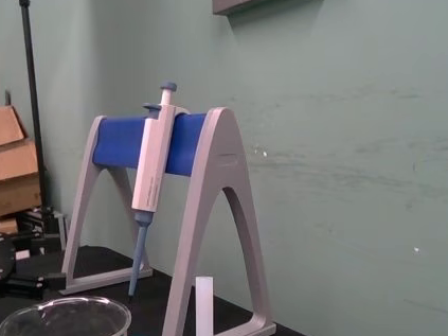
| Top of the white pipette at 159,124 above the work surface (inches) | 10.6 |
